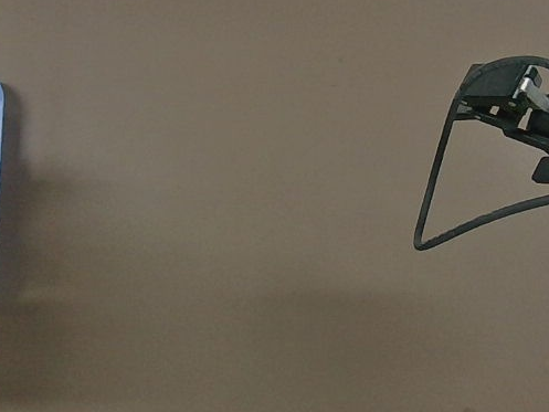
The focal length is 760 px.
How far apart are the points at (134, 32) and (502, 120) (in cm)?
54.5
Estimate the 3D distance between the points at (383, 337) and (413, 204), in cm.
15.7
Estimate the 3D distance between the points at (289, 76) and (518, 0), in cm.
29.6
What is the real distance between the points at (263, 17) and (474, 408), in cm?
52.2
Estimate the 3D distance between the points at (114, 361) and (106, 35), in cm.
38.3
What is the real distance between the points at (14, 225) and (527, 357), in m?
0.604
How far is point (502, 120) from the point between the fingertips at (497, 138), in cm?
7.6
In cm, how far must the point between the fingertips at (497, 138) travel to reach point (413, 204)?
29.5
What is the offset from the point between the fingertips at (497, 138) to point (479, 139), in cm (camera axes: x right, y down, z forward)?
4.2, -2.3, 29.7
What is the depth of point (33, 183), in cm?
88.1
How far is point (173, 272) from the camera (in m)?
0.866
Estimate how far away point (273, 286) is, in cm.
86.4
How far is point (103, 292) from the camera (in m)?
0.859
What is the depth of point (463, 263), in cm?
87.6
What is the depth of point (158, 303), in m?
0.859
